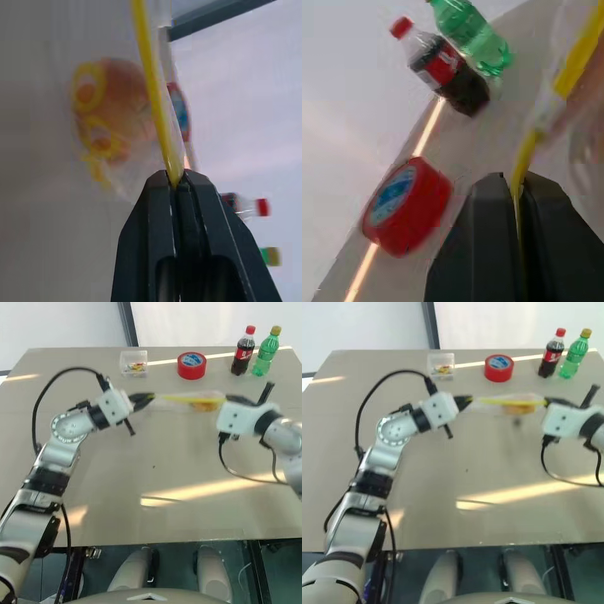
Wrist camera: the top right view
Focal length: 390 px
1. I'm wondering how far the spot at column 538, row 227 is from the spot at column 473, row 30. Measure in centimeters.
Looks like 49.6 cm.
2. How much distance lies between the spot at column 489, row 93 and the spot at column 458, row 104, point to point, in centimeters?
Roughly 5.1 cm.
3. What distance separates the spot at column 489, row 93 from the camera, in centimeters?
54.3 cm from the camera.
